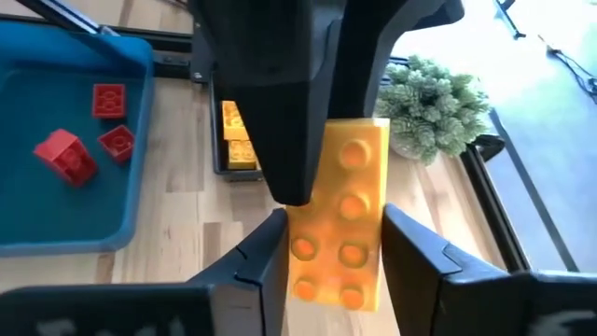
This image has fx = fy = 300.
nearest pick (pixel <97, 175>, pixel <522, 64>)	Pixel <97, 175>.
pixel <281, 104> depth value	7.5 centimetres.
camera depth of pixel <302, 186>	8.4 centimetres.
